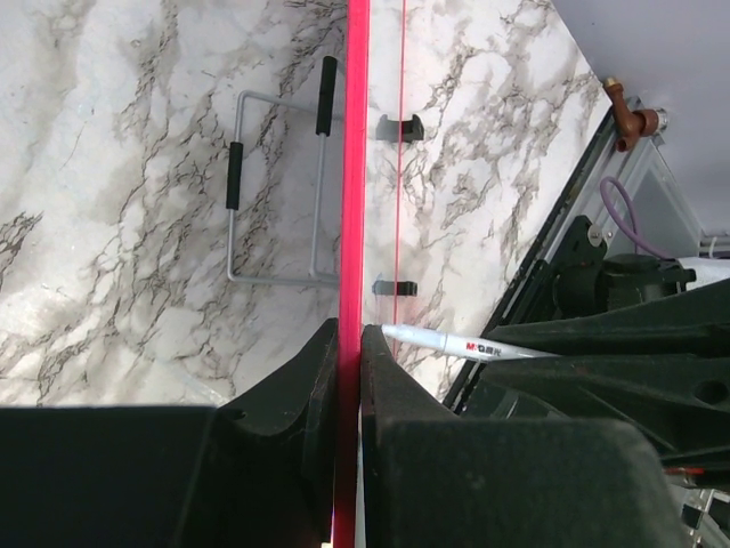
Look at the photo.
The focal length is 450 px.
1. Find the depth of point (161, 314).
33 cm
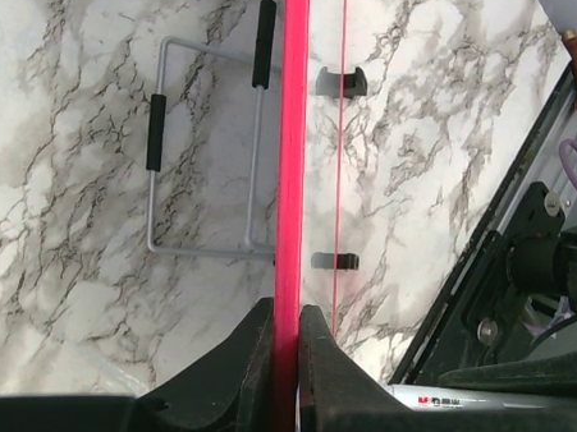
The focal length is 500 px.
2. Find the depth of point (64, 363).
33 cm
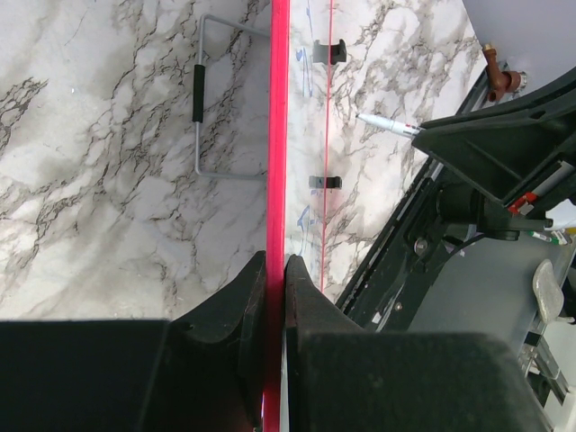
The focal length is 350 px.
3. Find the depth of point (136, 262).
32 cm
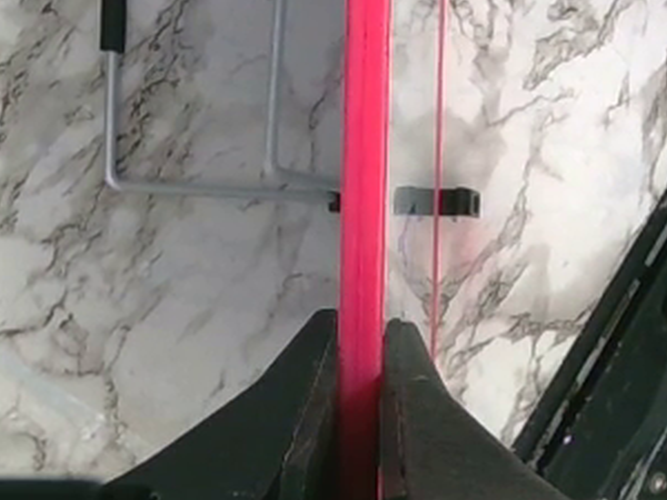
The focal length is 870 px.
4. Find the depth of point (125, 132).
37 cm
